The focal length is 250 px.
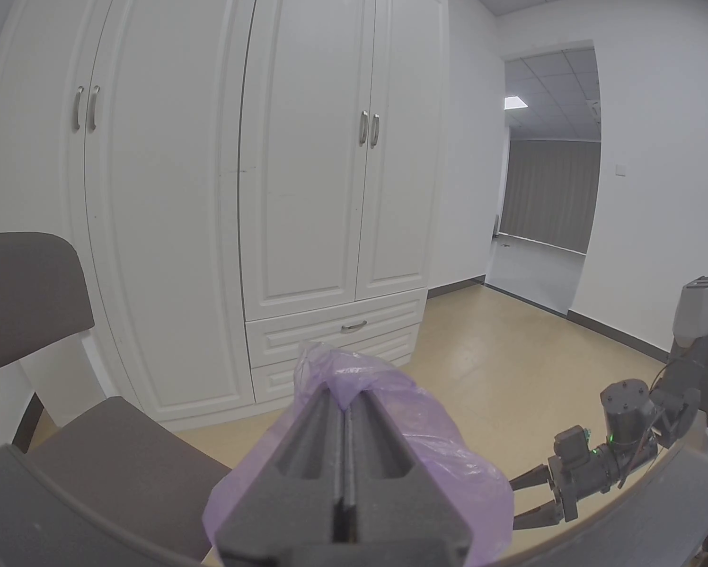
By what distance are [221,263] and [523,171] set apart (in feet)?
23.977

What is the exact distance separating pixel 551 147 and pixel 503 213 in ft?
7.304

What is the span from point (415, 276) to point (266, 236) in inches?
25.99

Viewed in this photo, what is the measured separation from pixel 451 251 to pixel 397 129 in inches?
58.99

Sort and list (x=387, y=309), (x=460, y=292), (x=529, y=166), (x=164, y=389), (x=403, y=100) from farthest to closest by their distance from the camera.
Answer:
(x=529, y=166)
(x=460, y=292)
(x=387, y=309)
(x=403, y=100)
(x=164, y=389)

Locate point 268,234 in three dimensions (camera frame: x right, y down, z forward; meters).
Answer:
(-0.244, -0.137, 0.661)

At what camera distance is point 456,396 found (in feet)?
3.502

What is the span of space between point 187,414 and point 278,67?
1146 mm

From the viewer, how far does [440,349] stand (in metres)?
1.426

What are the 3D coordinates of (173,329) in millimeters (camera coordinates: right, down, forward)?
(-515, 144, 602)

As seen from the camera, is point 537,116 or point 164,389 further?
point 537,116

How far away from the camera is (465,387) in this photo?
3.680ft

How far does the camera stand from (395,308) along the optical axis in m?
1.053

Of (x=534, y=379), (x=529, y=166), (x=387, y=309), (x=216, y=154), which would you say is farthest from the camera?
(x=529, y=166)

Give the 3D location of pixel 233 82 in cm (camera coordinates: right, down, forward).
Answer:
(-30.3, -50.2, 45.1)

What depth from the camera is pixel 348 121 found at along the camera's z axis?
655 mm

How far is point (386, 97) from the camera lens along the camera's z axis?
2.257 feet

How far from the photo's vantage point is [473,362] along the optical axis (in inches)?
51.21

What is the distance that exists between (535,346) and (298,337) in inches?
61.25

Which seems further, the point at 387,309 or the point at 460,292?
the point at 460,292

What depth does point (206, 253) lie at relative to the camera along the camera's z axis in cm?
58.6

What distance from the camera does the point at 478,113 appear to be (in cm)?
169.6
